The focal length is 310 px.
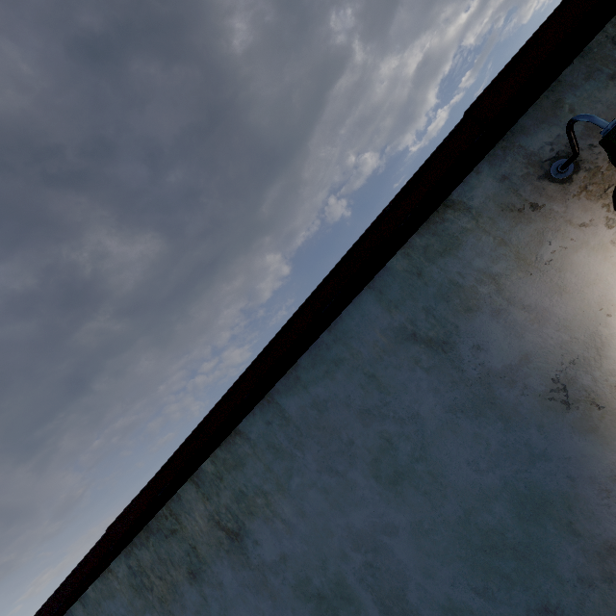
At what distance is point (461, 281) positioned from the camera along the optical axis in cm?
207

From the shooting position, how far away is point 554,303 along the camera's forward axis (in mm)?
1885

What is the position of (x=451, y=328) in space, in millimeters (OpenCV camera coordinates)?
(980, 141, 2098)

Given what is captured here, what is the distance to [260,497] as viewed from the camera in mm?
2695

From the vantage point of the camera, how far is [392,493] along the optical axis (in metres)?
2.28

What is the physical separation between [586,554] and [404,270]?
205 cm

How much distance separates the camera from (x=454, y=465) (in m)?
2.12

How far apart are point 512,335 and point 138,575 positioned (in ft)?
14.1

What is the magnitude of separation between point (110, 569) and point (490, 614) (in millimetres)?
3796

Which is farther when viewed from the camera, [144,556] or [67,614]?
[67,614]

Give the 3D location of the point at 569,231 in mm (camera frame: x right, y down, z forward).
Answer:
(1568, -459, 1848)

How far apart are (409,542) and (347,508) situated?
0.48 metres

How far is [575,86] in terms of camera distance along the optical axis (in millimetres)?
1815

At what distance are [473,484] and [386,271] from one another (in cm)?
156

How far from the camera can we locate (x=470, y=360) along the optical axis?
6.77 ft

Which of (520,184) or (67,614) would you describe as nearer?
(520,184)

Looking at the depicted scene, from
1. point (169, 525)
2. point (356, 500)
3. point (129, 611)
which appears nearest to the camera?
point (356, 500)

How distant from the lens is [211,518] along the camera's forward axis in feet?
9.51

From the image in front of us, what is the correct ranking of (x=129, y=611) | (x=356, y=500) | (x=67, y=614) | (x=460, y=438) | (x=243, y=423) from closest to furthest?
(x=460, y=438) → (x=356, y=500) → (x=243, y=423) → (x=129, y=611) → (x=67, y=614)

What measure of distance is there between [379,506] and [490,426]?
3.32ft

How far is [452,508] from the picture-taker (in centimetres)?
213

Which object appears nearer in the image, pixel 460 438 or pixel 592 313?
pixel 592 313

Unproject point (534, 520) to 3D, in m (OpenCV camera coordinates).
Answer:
(1.44, 1.35, 1.96)
